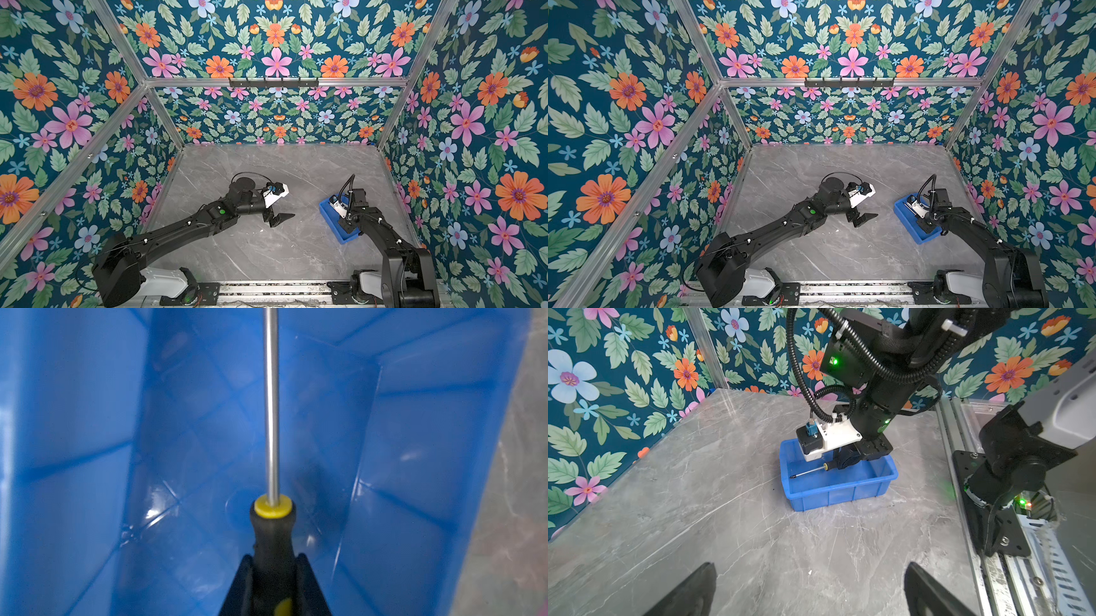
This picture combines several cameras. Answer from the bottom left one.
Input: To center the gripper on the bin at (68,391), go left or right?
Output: Left!
